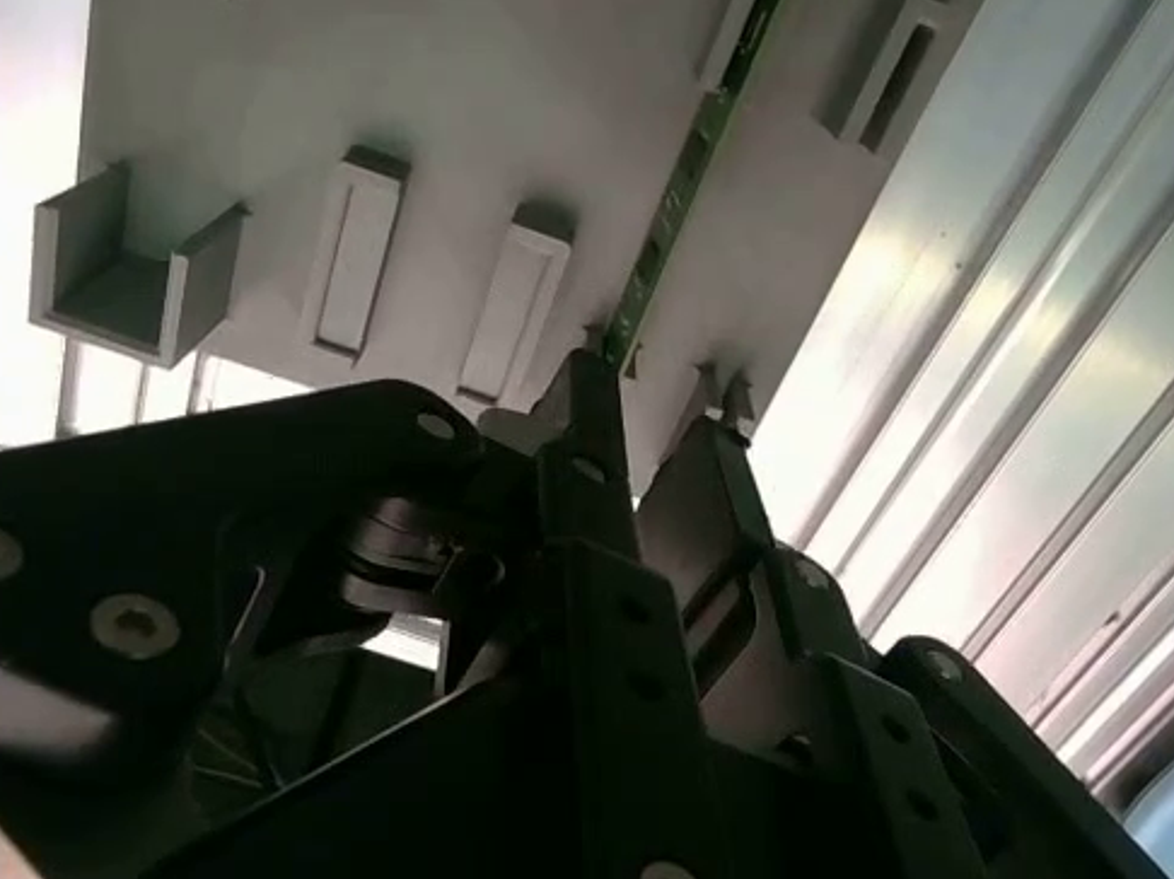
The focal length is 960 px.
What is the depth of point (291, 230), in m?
0.266
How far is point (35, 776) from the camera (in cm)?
6.8
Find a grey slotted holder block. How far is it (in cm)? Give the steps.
Pixel: (134, 305)
Edge pixels: (34, 230), (229, 295)
Span in pixels = √((229 - 34)² + (295 - 230)²) = 206 px
Real span ≈ 5.0 cm
Depth = focal length · real span / span in pixels = 960 · 5.0 / 206 = 23.3 cm
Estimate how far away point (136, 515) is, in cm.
8.1
